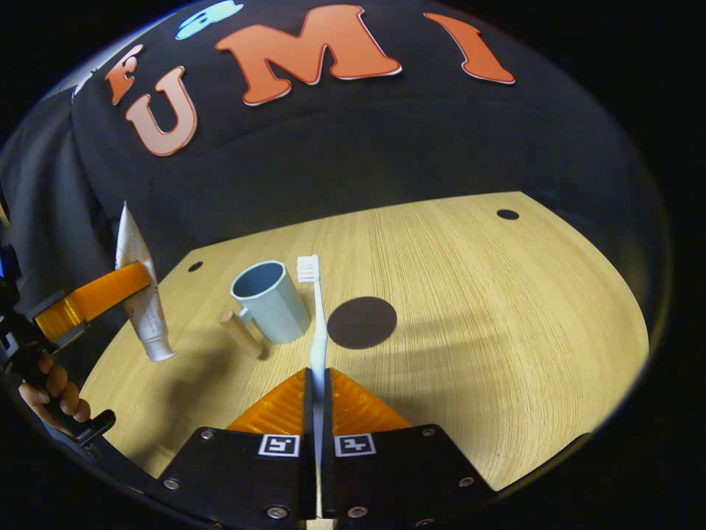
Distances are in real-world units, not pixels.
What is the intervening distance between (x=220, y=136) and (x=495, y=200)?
2.406 feet

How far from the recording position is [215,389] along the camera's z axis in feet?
0.789

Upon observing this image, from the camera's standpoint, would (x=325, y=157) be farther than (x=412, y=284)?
Yes

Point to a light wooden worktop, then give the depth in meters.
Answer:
(466, 294), 0.300 meters

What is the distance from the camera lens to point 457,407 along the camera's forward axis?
0.572ft

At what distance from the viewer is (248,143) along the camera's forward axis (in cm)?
48.1

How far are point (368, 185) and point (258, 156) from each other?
0.968ft

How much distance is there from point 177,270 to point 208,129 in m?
0.548

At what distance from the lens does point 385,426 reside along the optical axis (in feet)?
0.255

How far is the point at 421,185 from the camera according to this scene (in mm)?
551

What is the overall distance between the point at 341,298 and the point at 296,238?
0.298 m

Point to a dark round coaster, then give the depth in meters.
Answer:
[361, 322], 0.304 meters

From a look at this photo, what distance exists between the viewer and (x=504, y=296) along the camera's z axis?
0.898ft

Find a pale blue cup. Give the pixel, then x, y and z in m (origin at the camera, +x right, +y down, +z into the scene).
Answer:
(270, 302), at (-0.092, 0.048, 0.249)

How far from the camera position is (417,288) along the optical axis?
1.110 ft

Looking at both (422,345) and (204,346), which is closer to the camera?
(422,345)

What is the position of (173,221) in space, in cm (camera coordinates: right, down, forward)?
(-67.9, -20.2, 69.9)

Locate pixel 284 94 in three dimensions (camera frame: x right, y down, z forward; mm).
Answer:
(-131, -439, 382)

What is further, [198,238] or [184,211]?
[198,238]

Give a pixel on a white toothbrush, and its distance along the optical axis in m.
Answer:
(318,352), 0.139 m

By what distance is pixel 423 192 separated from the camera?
1.853 feet
